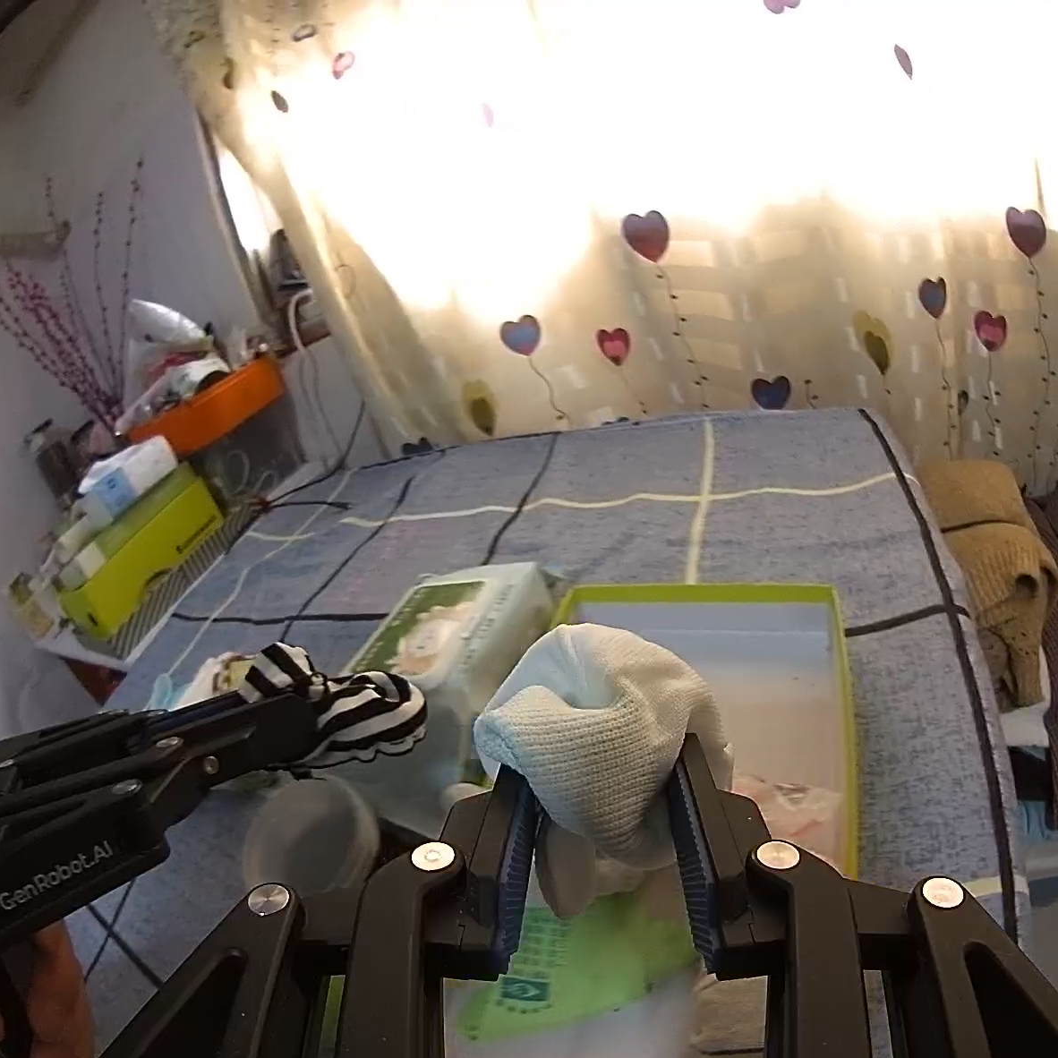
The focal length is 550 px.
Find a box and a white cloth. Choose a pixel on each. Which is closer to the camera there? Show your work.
Box: pixel (179, 515), depth ≈ 63.0 cm
White cloth: pixel (592, 717), depth ≈ 10.9 cm
Depths: 10.9 < 63.0
Answer: white cloth
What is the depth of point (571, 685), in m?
0.121
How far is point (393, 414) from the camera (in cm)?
64.5
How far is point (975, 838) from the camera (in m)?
0.174
